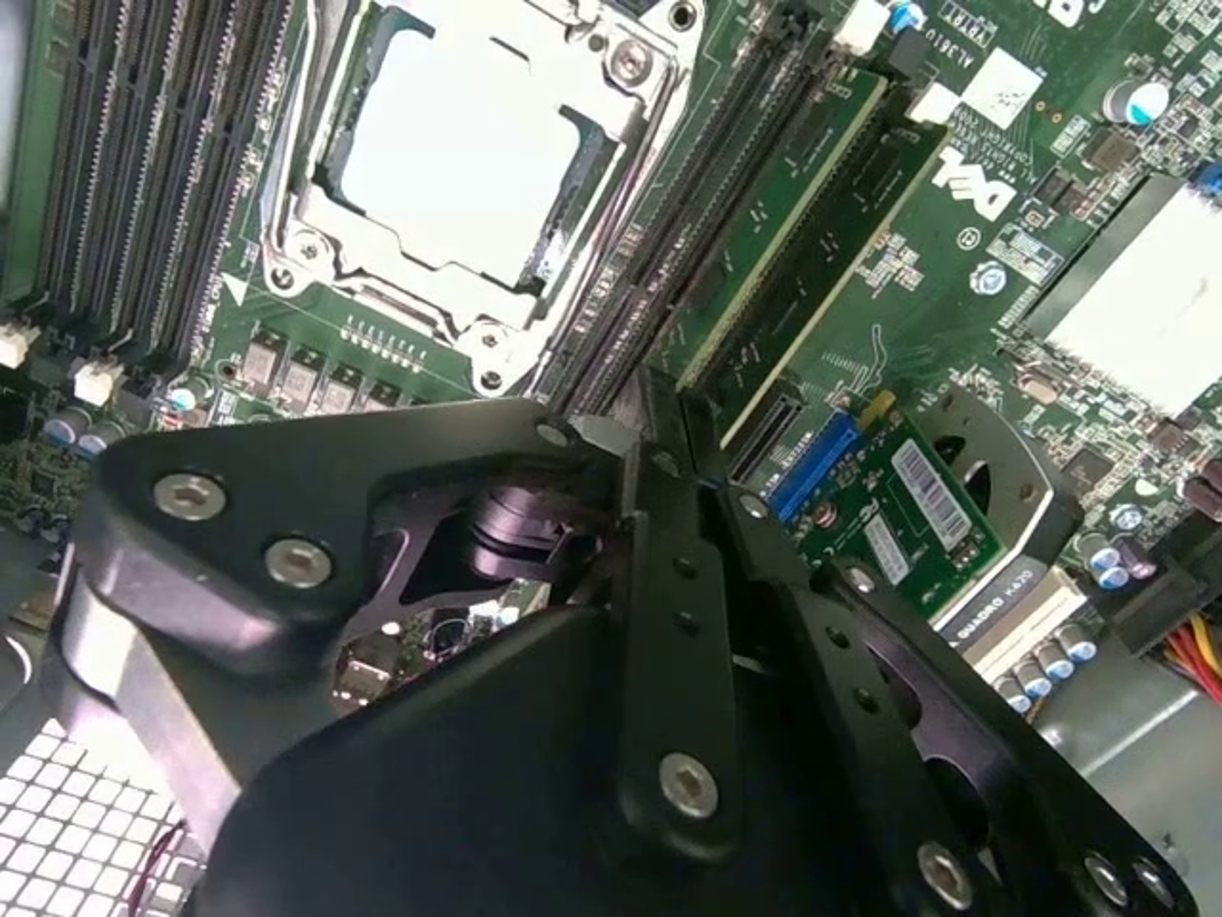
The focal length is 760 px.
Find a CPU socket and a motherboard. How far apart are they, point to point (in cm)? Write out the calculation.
CPU socket: at (478, 144), depth ≈ 16.0 cm
Motherboard: at (358, 249), depth ≈ 17.4 cm
Offset across the image ≈ 3.5 cm
Depth offset = 17.4 - 16.0 = 1.4 cm
Straight-line distance = sqrt(offset across the image^2 + depth offset^2) = sqrt(3.5^2 + 1.4^2) = 3.8 cm
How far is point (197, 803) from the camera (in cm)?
6.6
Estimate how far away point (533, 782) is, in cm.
6.7
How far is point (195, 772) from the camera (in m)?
0.066
